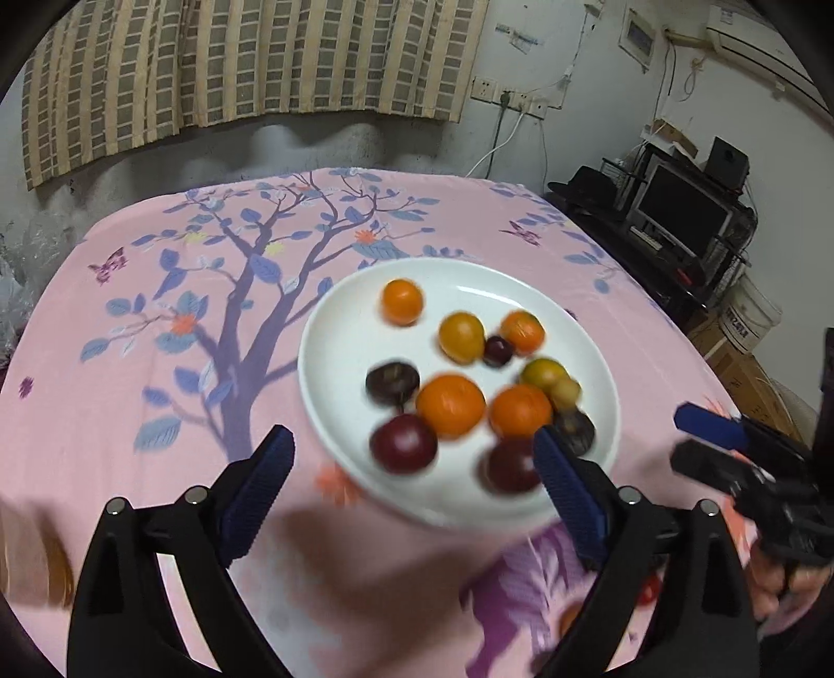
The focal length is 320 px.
Prompt: I need to know which is nearer the camera, the monitor at pixel (667, 196) or the white plate at pixel (345, 337).
Response: the white plate

Prompt: Does the dark cherry at pixel (404, 446) measure less than 17 mm from side to side? Yes or no?
Response: no

Prompt: Report the depth value at the orange at pixel (453, 406). [millimetres]
Response: 190 mm

Prompt: Roughly how far is the monitor at pixel (667, 196) from the white plate at pixel (345, 337) in the actual scene in millimetres?
Response: 1537 mm

